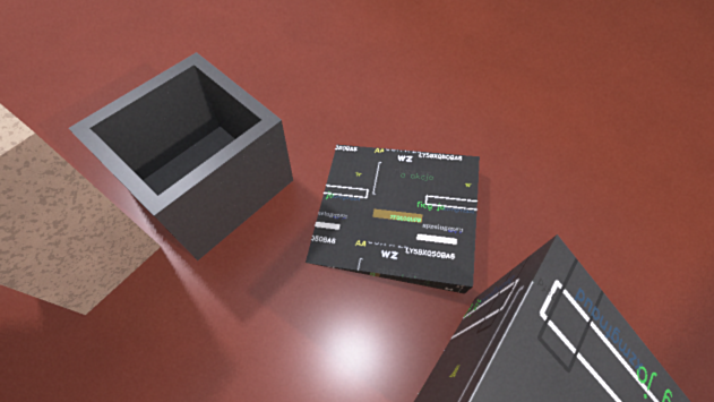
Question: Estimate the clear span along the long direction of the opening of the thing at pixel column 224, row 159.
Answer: 2.9 inches

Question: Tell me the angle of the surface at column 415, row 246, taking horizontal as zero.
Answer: 9°

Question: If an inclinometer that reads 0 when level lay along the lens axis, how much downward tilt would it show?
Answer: 61°

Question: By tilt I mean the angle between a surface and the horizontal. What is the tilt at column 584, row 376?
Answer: 30°

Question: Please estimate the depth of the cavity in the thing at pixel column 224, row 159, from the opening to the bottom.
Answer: 2.4 inches

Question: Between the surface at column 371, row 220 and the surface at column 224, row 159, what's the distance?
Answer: 4.3 inches

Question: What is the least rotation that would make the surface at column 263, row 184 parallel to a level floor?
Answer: 90°

